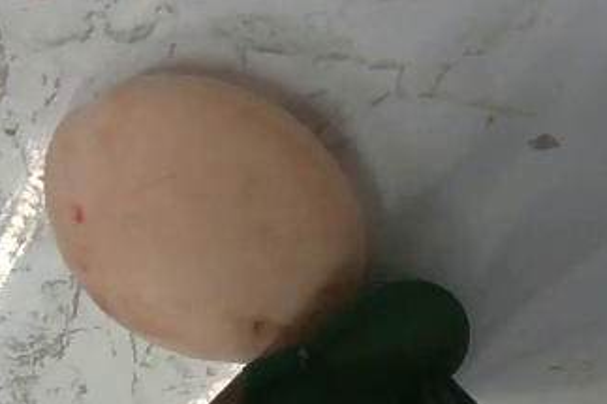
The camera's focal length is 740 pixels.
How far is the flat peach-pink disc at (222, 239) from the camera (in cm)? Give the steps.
True size ≈ 5.2 cm
Endpoints: (108, 92), (298, 337)
Apparent size = √((298 − 108)² + (337 − 92)²) = 310 px
Distance from the camera = focal length × true size ÷ apparent size = 740 × 5.2 ÷ 310 = 12.4 cm
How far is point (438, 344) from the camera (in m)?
0.14
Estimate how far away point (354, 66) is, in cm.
11.6
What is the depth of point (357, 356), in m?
0.13
